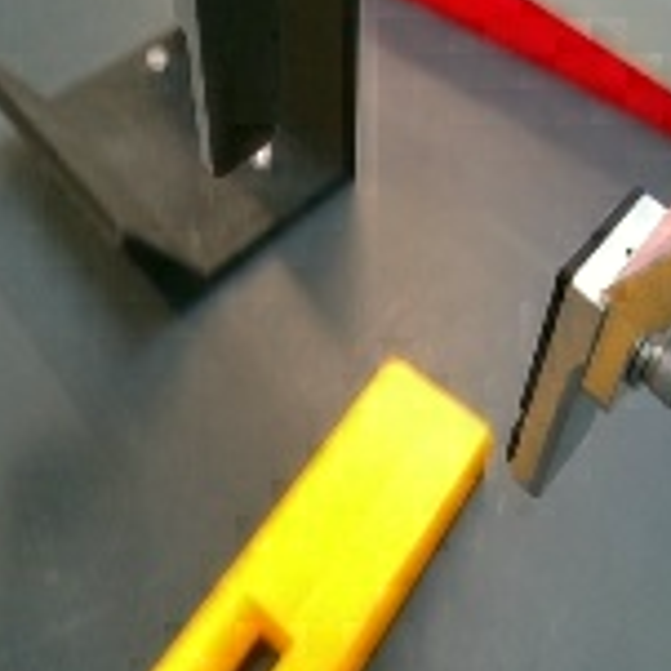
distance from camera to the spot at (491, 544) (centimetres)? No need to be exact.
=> 20 centimeters
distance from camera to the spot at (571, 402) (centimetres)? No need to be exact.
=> 12 centimeters
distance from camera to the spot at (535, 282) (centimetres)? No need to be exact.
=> 26 centimeters
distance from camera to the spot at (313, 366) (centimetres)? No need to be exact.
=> 24 centimeters
